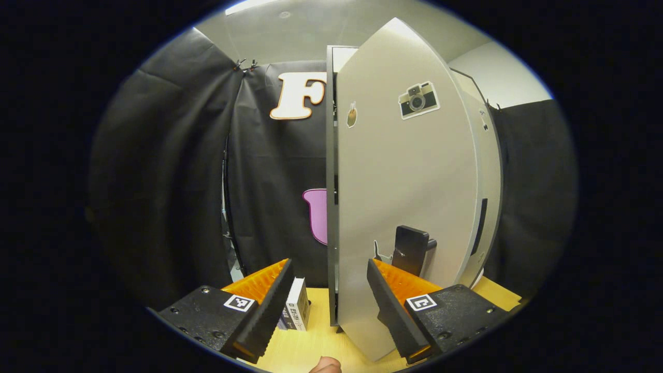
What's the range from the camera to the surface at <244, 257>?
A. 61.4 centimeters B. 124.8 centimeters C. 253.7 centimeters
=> A.
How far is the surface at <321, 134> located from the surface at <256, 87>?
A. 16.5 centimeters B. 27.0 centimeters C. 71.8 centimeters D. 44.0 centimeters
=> D.
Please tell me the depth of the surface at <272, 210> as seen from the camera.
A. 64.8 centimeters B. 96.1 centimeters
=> A.
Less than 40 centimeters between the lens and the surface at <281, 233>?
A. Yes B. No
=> B.
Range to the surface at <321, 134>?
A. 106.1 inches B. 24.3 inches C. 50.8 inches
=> B.
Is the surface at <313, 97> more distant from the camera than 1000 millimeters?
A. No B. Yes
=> A.
